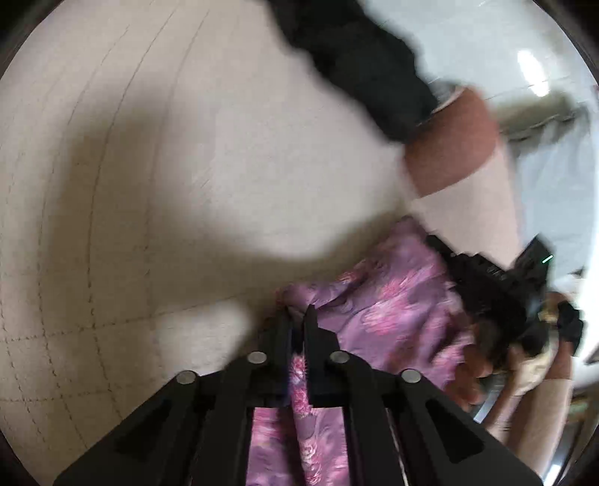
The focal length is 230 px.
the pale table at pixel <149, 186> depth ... 4 in
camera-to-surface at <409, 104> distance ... 8 in
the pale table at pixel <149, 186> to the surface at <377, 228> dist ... 9 in
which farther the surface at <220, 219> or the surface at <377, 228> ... the surface at <377, 228>
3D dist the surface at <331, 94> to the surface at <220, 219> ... 8 in
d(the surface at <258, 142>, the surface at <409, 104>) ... 8 in
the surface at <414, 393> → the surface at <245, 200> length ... 6 in
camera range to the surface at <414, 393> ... 2 in
